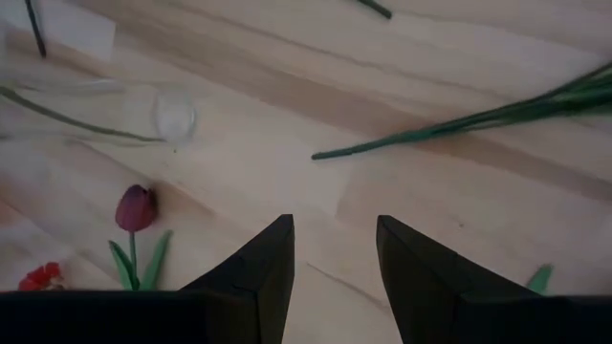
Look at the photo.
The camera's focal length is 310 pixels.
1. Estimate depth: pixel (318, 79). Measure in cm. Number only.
23.4
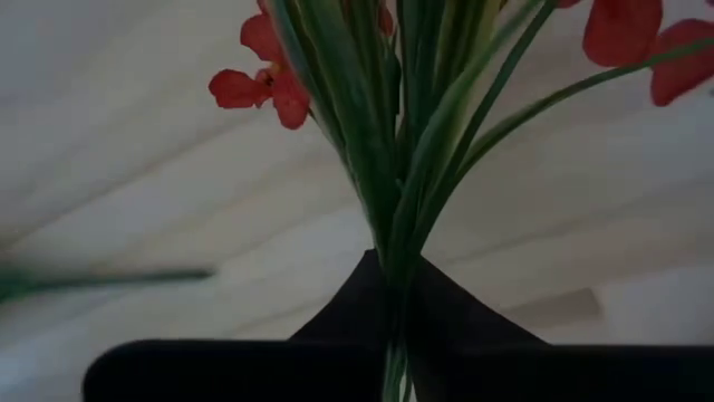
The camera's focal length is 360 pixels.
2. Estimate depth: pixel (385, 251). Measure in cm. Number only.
9.6
